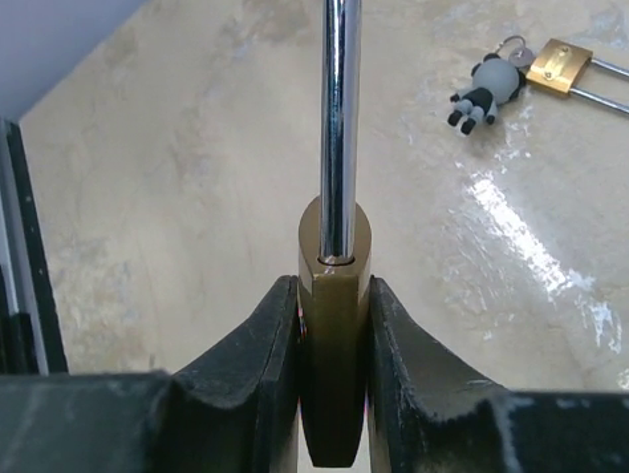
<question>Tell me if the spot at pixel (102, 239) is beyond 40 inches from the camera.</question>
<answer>No.</answer>
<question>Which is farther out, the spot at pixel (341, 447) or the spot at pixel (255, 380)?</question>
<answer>spot at pixel (341, 447)</answer>
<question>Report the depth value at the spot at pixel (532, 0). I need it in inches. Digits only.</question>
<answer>12.8</answer>
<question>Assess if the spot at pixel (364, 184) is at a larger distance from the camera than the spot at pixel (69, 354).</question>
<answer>No.</answer>
